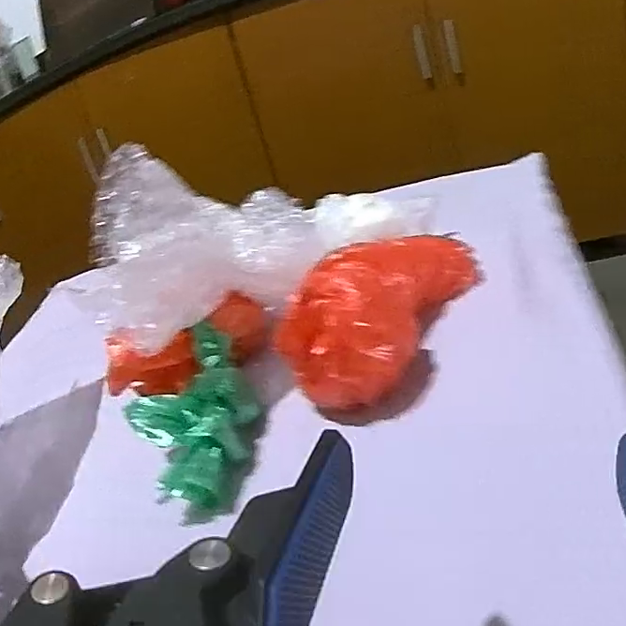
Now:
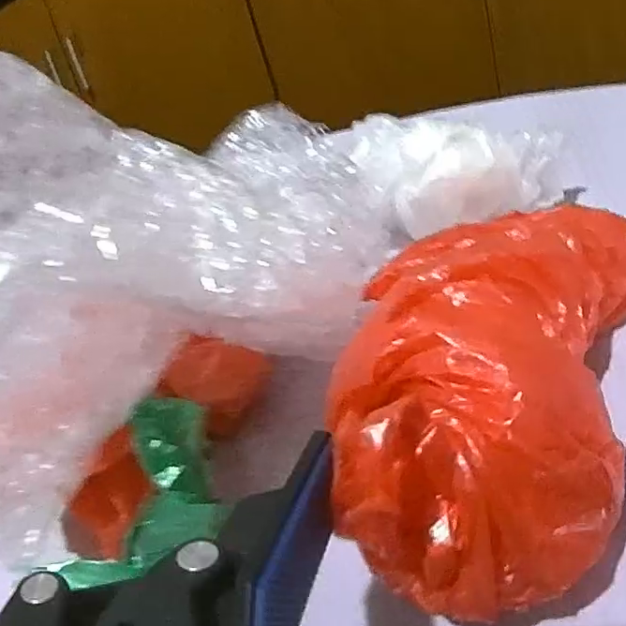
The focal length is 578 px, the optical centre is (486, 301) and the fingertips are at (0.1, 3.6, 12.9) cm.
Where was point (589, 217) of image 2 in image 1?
[426, 239]
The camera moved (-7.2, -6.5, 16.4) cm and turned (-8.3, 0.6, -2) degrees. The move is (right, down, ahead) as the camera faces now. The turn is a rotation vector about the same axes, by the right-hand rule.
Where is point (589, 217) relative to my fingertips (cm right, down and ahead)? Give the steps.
Match in image 1: (426, 239)
Lens distortion: small
Without the rotation = (426, 239) rotated by (8.3, -0.6, 2) degrees = (422, 150)
Disparity in x = 422 - 589 = -167 px
Pixels from centre = 422 - 486 = -64 px
Depth = (focal length · move right - pixels from centre · move ahead) / disparity = (578 · (-7.2) - (-64) · 16.4) / (-167) = (-4161.6 - (-1049.6)) / (-167) = -3112 / (-167) = 18.6 cm
Right of the camera = (x - centre x) · depth / focal length = (589 - 486) · 18.6 / 578 = 3.3 cm
Down from the camera = (y - centre y) · depth / focal length = (217 - 301) · 18.6 / 578 = -2.7 cm
Offset = (right, down, depth) - fingertips = (3.3, -2.7, 18.6) - (0.1, 3.6, 12.9) = (3.2, -6.3, 5.7) cm
Between the fingers? no
